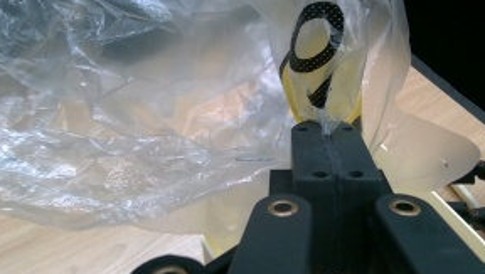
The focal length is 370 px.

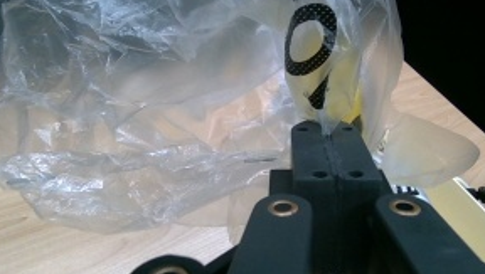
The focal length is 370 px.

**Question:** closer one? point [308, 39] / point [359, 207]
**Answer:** point [359, 207]

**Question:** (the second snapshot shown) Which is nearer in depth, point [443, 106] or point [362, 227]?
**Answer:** point [362, 227]

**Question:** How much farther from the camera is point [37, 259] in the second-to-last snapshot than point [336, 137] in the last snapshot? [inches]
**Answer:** 9.5 inches

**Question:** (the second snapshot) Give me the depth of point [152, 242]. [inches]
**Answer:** 14.5 inches

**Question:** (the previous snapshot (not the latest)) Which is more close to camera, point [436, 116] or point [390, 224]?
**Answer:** point [390, 224]

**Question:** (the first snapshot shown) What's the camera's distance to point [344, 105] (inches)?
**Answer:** 4.8 inches

